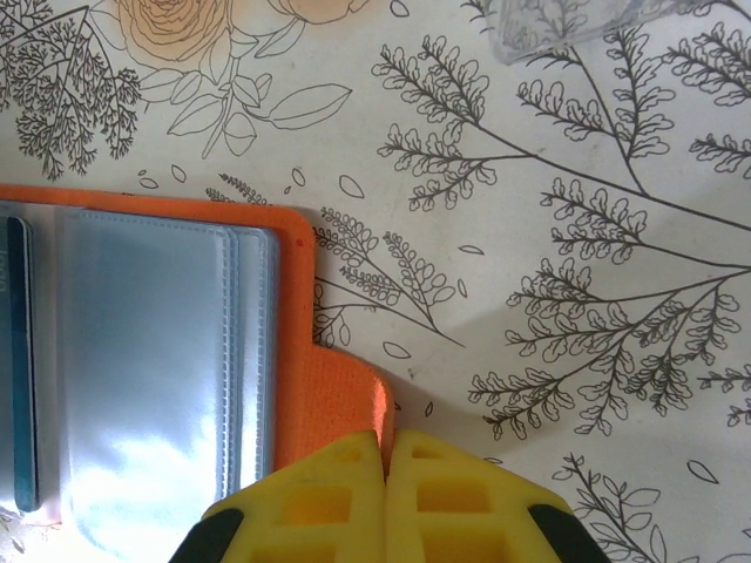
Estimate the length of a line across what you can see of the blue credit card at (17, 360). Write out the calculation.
Physical size ≈ 8.2 cm
Opposite edges: (13, 217), (22, 510)
Size in the image = √((22 − 13)² + (510 − 217)²) = 293 px
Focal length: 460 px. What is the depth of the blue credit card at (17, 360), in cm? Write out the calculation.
Distance from the camera = focal length × physical size / size in the image = 460 × 8.2 / 293 = 12.9 cm
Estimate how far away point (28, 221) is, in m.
0.12
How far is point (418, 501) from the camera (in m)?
0.07
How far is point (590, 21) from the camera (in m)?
0.08
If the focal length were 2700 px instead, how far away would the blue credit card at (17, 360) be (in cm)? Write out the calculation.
Distance from the camera = focal length × physical size / size in the image = 2700 × 8.2 / 293 = 75.6 cm
